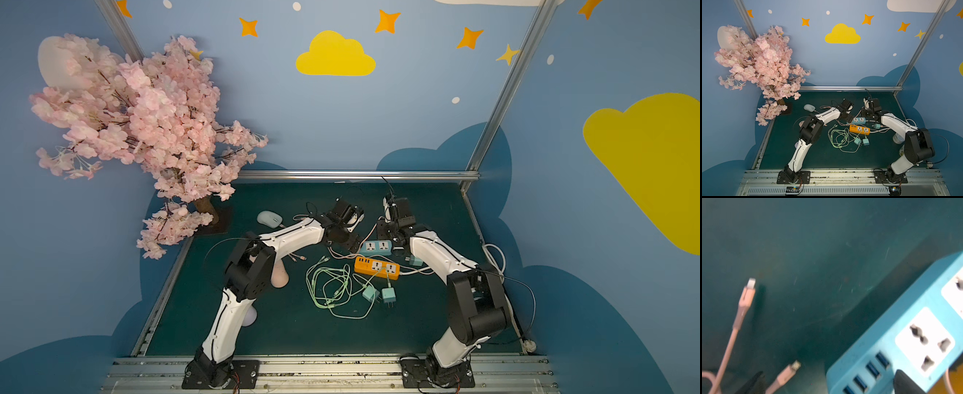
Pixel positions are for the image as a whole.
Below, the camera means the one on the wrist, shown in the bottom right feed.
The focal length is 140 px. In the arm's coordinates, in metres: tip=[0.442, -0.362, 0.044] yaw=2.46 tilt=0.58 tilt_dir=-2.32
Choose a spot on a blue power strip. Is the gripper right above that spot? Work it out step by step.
Blue power strip: at (919, 331)
Spot straight below the gripper: (828, 359)
Error right in the image ≈ 0.064 m
Error up in the image ≈ 0.025 m
Image right, in the arm's axes = (cos(yaw), sin(yaw)) = (cos(2.46), sin(2.46)) = (-0.777, 0.630)
Image up, in the arm's axes = (-sin(yaw), cos(yaw)) = (-0.630, -0.777)
Move = error right × image right + error up × image up = 0.064 × (-0.777, 0.630) + 0.025 × (-0.630, -0.777) = (-0.065, 0.021) m
Goal = tip + move = (0.442, -0.362) + (-0.065, 0.021) = (0.377, -0.341) m
Distance to move = √((-0.065)² + 0.021²) = 0.068 m
Lined up (within 0.02 m)? 0.068 ≥ 0.02, so no
